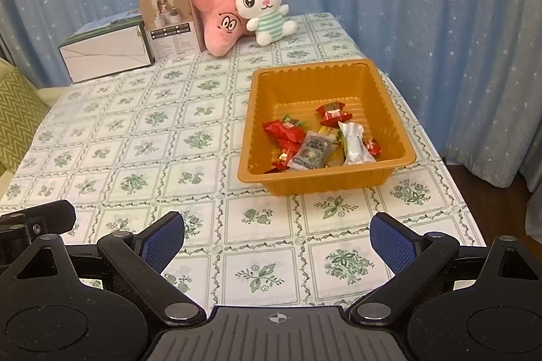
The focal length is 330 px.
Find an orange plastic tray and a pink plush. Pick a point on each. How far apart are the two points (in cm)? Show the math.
Orange plastic tray: pixel (281, 91), depth: about 58.1 cm
Pink plush: pixel (223, 25), depth: about 78.2 cm
Gap in the image plane: about 24.3 cm
Depth gap = 78.2 - 58.1 = 20.1 cm
Straight-line distance = sqrt(gap in the image plane^2 + depth gap^2) = sqrt(24.3^2 + 20.1^2) = 31.5 cm
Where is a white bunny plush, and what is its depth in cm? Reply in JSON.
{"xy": [260, 5], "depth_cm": 74.1}
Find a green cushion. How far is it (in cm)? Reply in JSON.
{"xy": [1, 122], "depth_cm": 104.0}
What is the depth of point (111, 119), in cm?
63.9
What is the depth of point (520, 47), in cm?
87.4
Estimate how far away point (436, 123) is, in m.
1.205
